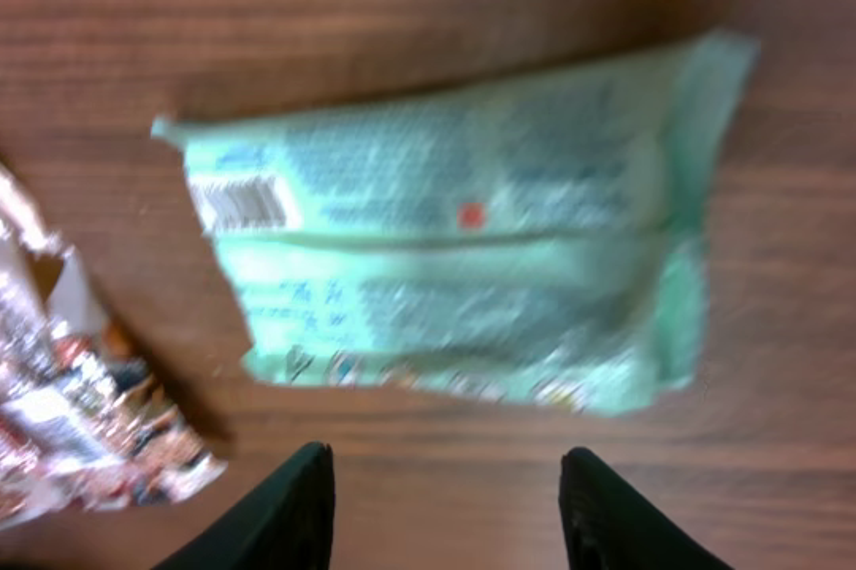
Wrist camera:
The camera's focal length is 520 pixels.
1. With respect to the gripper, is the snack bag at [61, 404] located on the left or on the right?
Easy: left.
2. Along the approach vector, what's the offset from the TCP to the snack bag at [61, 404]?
7.0 cm or so.
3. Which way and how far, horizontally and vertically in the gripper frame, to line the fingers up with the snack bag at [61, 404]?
Move 13.6 cm to the left and 4.1 cm down.
